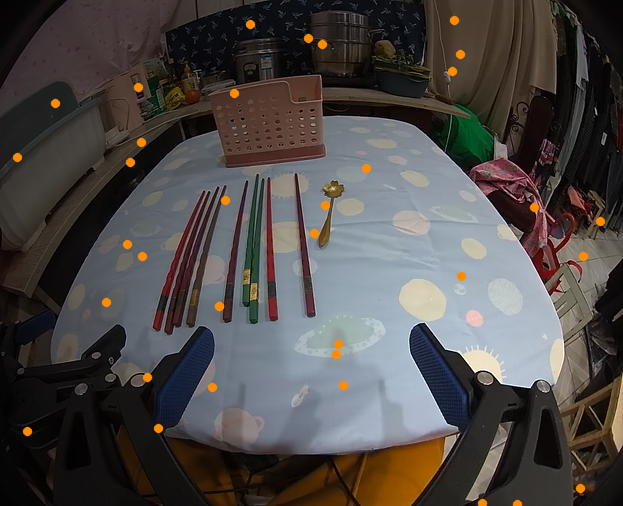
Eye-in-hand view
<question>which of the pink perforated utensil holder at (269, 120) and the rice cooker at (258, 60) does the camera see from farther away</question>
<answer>the rice cooker</answer>
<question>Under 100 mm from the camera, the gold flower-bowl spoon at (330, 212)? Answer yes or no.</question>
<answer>no</answer>
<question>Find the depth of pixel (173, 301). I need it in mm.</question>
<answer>216 mm</answer>
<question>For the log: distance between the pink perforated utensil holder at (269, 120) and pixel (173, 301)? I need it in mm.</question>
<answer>304 mm</answer>
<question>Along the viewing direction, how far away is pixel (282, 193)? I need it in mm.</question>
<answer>330 mm</answer>
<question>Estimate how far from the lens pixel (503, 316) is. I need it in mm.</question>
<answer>185 mm</answer>
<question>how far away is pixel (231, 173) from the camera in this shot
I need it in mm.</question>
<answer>387 mm</answer>
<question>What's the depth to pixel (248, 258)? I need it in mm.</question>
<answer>248 mm</answer>
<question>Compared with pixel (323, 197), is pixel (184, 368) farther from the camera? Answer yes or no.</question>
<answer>no</answer>
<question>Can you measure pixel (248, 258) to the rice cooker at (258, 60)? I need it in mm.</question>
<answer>1018 mm</answer>
